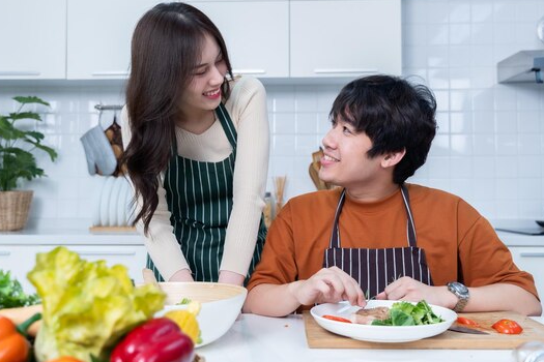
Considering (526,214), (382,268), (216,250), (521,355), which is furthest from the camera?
(526,214)

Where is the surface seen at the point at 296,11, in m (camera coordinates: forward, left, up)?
(2.86, -0.12, 0.81)

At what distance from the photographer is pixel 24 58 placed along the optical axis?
9.54 feet

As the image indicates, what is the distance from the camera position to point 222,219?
5.67 feet

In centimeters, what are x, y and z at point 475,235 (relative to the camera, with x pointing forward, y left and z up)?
(157, -52, -14)

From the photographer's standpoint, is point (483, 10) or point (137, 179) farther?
point (483, 10)

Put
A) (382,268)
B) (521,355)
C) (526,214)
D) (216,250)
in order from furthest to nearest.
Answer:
(526,214), (216,250), (382,268), (521,355)

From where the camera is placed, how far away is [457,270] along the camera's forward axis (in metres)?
1.60

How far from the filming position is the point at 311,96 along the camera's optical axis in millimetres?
3218

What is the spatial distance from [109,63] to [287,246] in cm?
173

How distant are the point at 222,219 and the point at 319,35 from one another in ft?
4.72

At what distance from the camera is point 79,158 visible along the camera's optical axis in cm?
326

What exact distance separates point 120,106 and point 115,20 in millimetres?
493

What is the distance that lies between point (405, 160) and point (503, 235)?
125 cm

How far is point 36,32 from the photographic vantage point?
9.51ft

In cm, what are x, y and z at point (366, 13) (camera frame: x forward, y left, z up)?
(285, -45, 79)

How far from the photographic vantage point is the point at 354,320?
1.13 meters

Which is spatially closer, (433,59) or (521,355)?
(521,355)

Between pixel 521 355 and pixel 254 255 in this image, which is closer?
pixel 521 355

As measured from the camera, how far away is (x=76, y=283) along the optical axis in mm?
592

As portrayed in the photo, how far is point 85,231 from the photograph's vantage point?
9.82 ft

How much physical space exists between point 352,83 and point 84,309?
1.18 metres

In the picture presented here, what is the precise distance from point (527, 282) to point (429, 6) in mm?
2134
